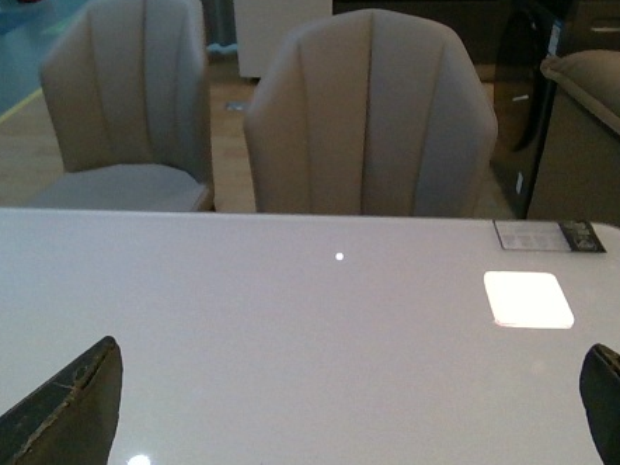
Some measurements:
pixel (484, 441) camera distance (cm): 50.0
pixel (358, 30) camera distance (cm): 100.0
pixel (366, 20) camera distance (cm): 100.0
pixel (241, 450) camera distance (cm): 49.0
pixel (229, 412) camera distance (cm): 52.7
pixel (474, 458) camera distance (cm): 48.4
